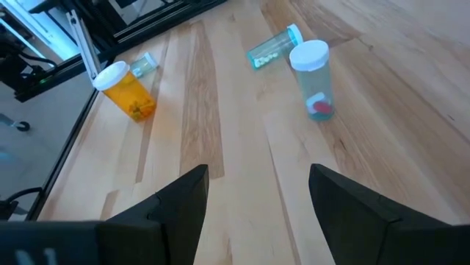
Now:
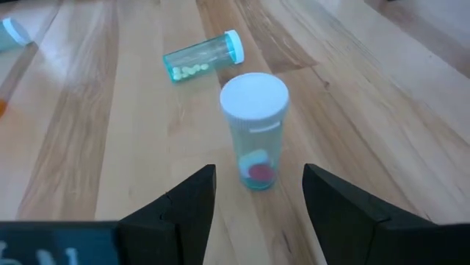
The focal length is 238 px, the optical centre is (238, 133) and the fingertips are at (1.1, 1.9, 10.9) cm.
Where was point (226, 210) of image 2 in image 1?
[301, 134]
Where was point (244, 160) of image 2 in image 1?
[309, 101]
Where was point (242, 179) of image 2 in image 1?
[309, 115]
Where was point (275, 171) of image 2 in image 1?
[332, 107]
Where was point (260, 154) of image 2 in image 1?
[319, 95]
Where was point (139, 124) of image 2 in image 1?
[238, 97]
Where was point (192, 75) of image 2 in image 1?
[267, 62]
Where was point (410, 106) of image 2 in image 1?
[444, 47]
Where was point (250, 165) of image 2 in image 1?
[313, 103]
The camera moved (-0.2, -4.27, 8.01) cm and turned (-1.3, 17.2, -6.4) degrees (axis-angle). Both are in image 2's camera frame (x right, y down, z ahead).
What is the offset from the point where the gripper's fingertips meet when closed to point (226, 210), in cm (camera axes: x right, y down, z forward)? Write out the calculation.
Same point in image 1: (301, 134)
Lens distortion: small
Without the rotation = (301, 134) rotated by (1.3, -17.2, 6.4) degrees = (228, 131)
Shift in y = 131 − 210 = -79 px
Pixels from centre = 131 − 133 = -2 px
Depth = (focal length × move down − pixels from centre × move ahead) ÷ shift = (238 × (-4.27) − (-2) × 8.01) ÷ (-79) = (-1016.26 − (-16.02)) ÷ (-79) = -1000.24 ÷ (-79) = 12.7 cm
Right of the camera = (x − centre x) × depth ÷ focal length = (226 − 238) × 12.7 ÷ 238 = -0.6 cm
Down from the camera = (y − centre y) × depth ÷ focal length = (210 − 133) × 12.7 ÷ 238 = 4.1 cm
From the fingertips = (right, down, depth) − fingertips = (-0.6, 4.1, 12.7) − (1.1, 1.9, 10.9) = (-1.7, 2.2, 1.8) cm
Between the fingers? no
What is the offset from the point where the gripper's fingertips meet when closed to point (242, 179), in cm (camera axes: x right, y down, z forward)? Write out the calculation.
Same point in image 1: (309, 115)
Lens distortion: small
Without the rotation = (309, 115) rotated by (1.3, -17.2, 6.4) degrees = (238, 114)
Shift in y = 114 − 179 = -65 px
Pixels from centre = 114 − 133 = -19 px
Depth = (focal length × move down − pixels from centre × move ahead) ÷ shift = (238 × (-4.27) − (-19) × 8.01) ÷ (-65) = (-1016.26 − (-152.19)) ÷ (-65) = -864.07 ÷ (-65) = 13.3 cm
Right of the camera = (x − centre x) × depth ÷ focal length = (242 − 238) × 13.3 ÷ 238 = 0.2 cm
Down from the camera = (y − centre y) × depth ÷ focal length = (179 − 133) × 13.3 ÷ 238 = 2.6 cm
From the fingertips = (right, down, depth) − fingertips = (0.2, 2.6, 13.3) − (1.1, 1.9, 10.9) = (-0.9, 0.7, 2.4) cm
Between the fingers? no
